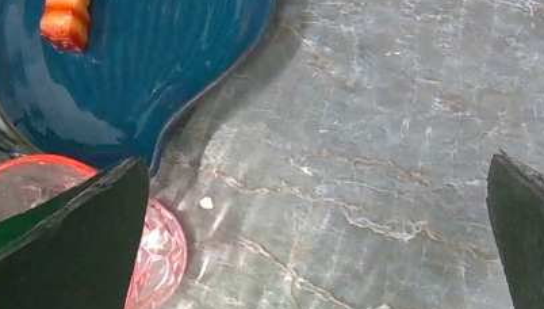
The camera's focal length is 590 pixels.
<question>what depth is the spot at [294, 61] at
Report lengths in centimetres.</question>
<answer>31.6 cm.</answer>
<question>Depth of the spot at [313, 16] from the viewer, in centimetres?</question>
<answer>31.8 cm.</answer>
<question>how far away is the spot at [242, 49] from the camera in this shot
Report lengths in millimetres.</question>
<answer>290 mm.</answer>
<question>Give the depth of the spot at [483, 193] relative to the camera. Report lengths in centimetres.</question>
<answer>28.8 cm.</answer>
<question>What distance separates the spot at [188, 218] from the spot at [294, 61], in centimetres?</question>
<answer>10.1 cm.</answer>
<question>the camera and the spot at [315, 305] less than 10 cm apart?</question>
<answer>No.</answer>
